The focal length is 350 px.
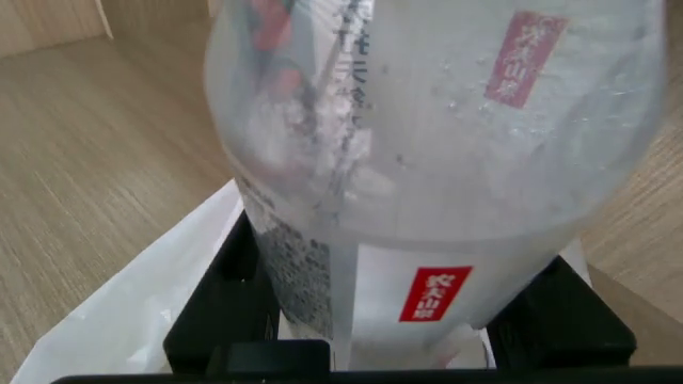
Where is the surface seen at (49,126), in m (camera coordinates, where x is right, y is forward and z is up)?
(-0.256, 0.303, 0.057)

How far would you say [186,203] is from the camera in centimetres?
27.2

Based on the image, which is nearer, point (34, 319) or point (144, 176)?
point (34, 319)

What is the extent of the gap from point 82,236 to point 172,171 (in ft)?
0.26

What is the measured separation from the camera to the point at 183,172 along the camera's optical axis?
0.29 m

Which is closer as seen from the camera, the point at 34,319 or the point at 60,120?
the point at 34,319

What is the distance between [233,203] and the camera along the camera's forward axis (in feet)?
0.87

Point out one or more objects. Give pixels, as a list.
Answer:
- bottle (428, 160)
- bag (140, 299)

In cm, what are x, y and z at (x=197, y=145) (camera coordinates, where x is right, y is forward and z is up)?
(-12.9, 31.3, 4.1)

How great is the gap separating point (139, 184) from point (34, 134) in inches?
4.34

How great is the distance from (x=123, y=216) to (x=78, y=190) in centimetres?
4.5

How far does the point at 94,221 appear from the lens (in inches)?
9.82

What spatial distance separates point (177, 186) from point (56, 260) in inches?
3.64

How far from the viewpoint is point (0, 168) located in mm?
267

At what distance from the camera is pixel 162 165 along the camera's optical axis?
0.29 meters

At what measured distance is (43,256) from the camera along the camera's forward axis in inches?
8.94

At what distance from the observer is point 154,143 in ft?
1.01
